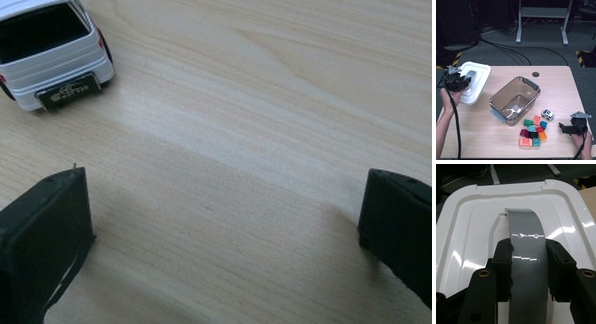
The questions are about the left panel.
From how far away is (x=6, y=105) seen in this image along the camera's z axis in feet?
0.39

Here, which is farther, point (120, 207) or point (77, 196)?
point (120, 207)

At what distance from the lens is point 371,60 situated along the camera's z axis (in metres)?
0.14

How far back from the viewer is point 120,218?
0.10m

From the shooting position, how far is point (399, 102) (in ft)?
0.42

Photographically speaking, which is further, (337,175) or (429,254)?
(337,175)

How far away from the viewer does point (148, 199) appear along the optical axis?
0.335 feet

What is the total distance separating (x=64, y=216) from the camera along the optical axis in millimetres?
68

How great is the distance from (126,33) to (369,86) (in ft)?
0.37

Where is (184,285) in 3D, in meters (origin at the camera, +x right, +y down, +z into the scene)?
(-0.010, 0.037, 0.090)

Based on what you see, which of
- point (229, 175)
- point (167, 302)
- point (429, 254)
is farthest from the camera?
point (229, 175)

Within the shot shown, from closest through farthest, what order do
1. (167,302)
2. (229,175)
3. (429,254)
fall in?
(429,254) → (167,302) → (229,175)

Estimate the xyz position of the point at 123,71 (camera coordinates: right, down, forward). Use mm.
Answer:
(-41, -40, 129)

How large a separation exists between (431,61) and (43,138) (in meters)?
0.17

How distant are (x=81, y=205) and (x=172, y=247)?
33mm

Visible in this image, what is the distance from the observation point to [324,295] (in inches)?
3.59

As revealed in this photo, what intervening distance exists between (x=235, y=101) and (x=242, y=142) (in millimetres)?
20

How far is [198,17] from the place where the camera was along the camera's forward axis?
0.15 metres

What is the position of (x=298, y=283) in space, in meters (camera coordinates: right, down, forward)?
(0.025, 0.037, 0.092)

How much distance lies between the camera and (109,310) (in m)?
0.09

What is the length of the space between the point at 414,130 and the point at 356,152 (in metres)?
0.03

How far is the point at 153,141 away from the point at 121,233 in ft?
0.12
